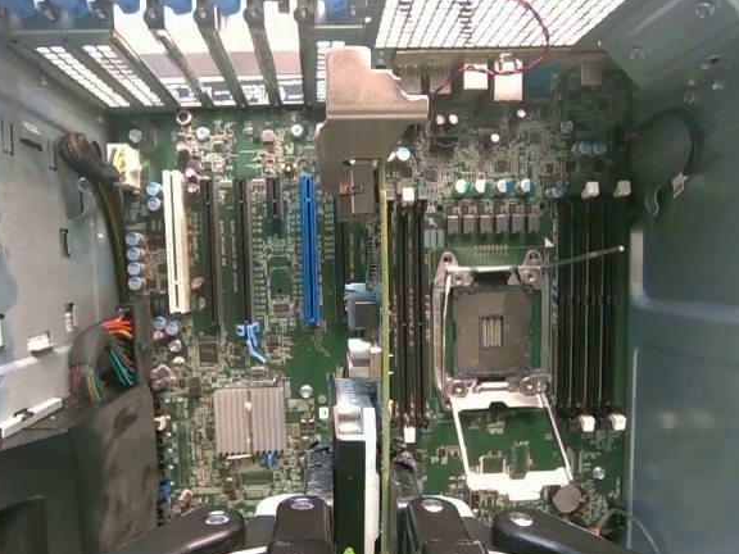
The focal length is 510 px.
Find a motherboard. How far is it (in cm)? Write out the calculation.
Pixel: (507, 195)
Edge pixels: (134, 292), (626, 298)
Size in pixels = sqrt((626 - 134)**2 + (298 - 292)**2) = 492 px
Real size ~ 31.6 cm
Distance = focal length * real size / size in pixels = 510 * 31.6 / 492 = 32.8 cm
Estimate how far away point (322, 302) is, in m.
0.32
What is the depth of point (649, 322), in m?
0.31
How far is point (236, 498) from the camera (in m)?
0.33
